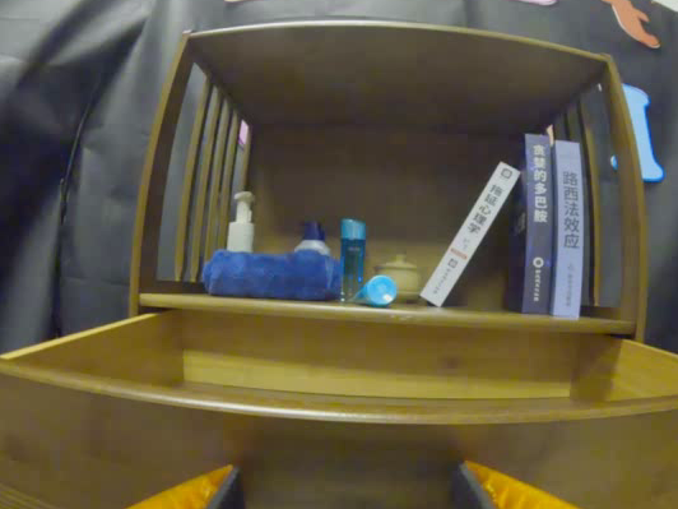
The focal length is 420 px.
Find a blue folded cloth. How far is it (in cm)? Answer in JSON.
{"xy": [272, 274], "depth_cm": 48.1}
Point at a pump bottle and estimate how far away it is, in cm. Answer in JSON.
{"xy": [241, 220], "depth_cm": 64.4}
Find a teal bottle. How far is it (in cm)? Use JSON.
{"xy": [353, 257], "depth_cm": 64.8}
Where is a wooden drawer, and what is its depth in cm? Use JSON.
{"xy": [103, 438], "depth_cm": 13.9}
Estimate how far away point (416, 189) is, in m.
0.717
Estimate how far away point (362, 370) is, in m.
0.469
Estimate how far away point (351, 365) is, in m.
0.468
